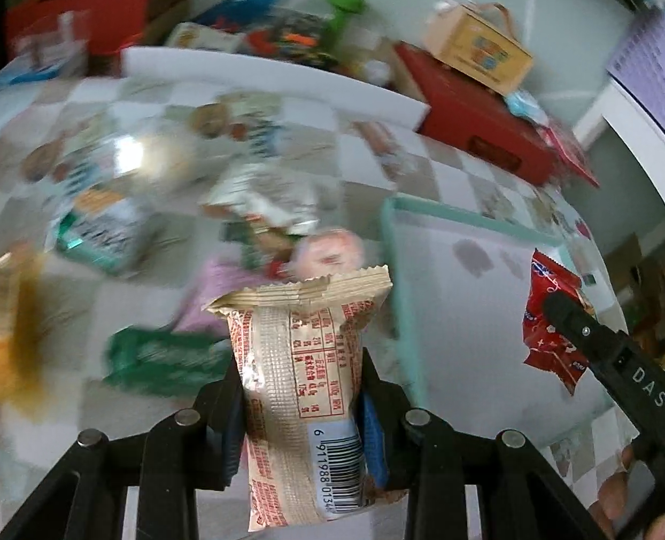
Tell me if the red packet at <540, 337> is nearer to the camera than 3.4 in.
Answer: No.
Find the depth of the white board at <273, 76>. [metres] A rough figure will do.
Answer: Approx. 0.35 m.
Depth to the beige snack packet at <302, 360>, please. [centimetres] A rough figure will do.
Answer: Approx. 9 cm.
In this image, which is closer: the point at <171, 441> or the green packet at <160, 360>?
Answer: The point at <171, 441>.
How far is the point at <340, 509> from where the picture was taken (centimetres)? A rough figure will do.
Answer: Approx. 9 cm.
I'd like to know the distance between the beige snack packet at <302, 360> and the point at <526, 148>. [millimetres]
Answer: Approx. 638 mm.
